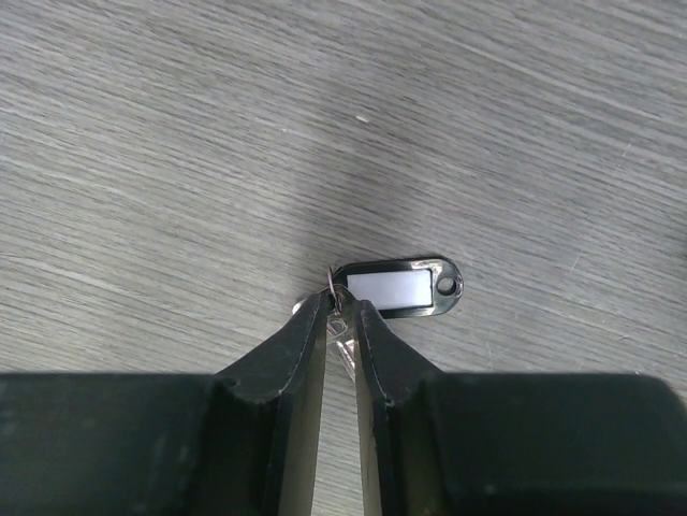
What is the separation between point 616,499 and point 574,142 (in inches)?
5.45

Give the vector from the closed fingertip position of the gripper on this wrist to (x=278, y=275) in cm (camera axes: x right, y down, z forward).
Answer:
(-2.2, -1.1, 0.5)

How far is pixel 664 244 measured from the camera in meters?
0.148

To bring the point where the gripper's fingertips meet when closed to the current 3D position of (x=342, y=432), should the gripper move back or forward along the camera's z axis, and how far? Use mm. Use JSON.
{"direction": "forward", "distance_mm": 19}

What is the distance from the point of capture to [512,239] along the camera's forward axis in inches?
5.87

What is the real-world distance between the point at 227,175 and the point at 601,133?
5.06 inches

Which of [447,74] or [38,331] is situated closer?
[447,74]

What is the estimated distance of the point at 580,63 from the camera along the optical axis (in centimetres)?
13.6

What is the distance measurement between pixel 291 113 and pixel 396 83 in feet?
0.120

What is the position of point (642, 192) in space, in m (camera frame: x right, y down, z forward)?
(0.103, -0.022, 0.144)

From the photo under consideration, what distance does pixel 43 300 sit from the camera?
159mm

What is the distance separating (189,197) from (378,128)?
0.231 ft

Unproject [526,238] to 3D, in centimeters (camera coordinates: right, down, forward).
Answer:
(6.4, -0.7, 14.9)

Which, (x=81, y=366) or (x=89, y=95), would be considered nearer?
(x=89, y=95)

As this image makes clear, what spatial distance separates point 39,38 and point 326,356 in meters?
0.148

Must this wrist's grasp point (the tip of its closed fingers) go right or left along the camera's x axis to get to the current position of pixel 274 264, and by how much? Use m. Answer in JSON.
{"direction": "left", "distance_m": 0.023}

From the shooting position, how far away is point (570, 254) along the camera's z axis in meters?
0.150

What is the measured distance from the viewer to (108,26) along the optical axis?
5.41 inches

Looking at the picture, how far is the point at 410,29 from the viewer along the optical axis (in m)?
0.135

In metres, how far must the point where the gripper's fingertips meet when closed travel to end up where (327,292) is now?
0.008

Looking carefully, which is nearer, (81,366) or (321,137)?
(321,137)

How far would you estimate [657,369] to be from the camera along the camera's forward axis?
0.519ft

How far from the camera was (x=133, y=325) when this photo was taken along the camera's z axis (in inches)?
6.31

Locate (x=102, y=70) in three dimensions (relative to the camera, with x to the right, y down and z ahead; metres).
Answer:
(-0.082, -0.063, 0.140)

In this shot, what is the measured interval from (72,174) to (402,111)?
0.388 feet
